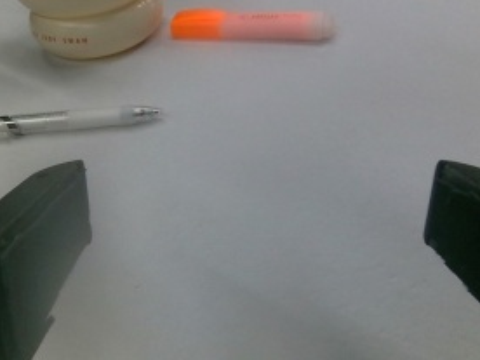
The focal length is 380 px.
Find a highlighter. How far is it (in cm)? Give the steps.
Location: (199, 25)
Opposite edges: (171, 23), (332, 26)
Size in the image = √((332 − 171)² + (26 − 23)²) = 161 px
Actual size ≈ 11.8 cm
Distance from the camera = focal length × actual size / size in the image = 380 × 11.8 / 161 = 27.9 cm
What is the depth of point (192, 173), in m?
0.189
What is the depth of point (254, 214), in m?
0.167
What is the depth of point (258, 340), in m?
0.129
